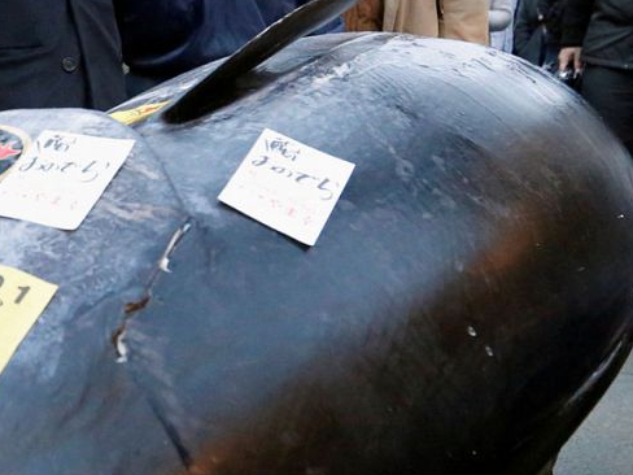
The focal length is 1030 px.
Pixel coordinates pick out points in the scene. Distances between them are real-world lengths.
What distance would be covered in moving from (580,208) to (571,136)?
147 millimetres

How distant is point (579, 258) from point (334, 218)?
44 centimetres

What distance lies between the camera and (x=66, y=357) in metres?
1.01

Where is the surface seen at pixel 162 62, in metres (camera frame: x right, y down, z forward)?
(-0.43, -0.49, 2.87)

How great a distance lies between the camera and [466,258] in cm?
136

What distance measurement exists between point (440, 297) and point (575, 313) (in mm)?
301

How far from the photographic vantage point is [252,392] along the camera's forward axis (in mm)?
1089

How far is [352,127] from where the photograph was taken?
1.42 m

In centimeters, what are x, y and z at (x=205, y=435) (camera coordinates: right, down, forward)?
(-11, 20, 104)

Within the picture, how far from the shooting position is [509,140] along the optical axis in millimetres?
1564

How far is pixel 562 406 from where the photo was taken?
1.55m

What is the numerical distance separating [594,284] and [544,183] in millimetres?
157

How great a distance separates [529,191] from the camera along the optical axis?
1527 mm

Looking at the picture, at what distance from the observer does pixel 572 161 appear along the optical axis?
5.46 ft

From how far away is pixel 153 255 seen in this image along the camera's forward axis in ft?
3.71

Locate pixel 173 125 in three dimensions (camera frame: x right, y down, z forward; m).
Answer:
(-0.19, -0.15, 1.37)
